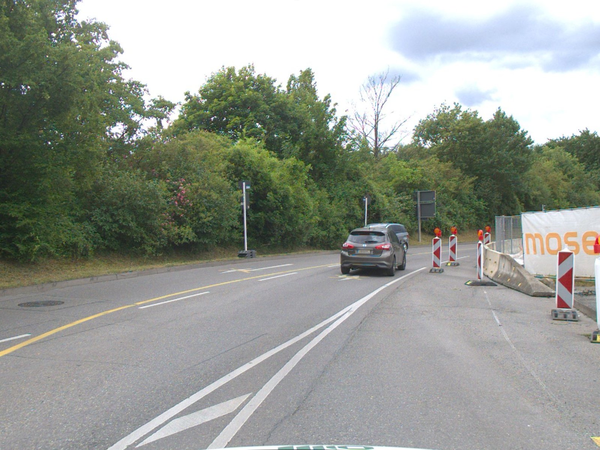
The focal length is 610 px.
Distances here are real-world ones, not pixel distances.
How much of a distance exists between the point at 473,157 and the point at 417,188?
33.5ft

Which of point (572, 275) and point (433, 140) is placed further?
point (433, 140)

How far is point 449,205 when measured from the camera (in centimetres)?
5060

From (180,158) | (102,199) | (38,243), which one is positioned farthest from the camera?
(180,158)

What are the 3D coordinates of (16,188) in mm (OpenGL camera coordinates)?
(-7872, 966, -16737)

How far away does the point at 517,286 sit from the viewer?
54.2 ft

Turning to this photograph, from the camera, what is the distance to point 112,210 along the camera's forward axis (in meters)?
20.1

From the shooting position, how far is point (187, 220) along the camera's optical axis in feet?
75.2

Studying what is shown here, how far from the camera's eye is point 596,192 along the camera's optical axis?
247ft

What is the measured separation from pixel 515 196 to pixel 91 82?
1959 inches

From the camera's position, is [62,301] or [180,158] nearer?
[62,301]

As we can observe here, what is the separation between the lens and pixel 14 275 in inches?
629

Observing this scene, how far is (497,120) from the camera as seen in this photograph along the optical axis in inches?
2161

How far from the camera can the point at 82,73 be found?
52.5ft

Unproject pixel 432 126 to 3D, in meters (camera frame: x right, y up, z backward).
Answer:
(12.57, 8.91, -57.48)

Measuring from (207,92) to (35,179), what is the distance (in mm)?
22536

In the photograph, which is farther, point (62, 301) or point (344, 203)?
point (344, 203)

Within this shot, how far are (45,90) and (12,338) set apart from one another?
875 centimetres

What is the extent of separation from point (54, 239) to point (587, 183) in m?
68.7

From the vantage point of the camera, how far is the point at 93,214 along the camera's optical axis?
19.9 metres

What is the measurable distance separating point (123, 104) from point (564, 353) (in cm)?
2148

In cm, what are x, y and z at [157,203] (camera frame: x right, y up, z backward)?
(-497, 73, -2105)

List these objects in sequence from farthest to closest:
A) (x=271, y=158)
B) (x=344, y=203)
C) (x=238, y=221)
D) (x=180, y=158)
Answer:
(x=344, y=203) > (x=271, y=158) > (x=238, y=221) > (x=180, y=158)
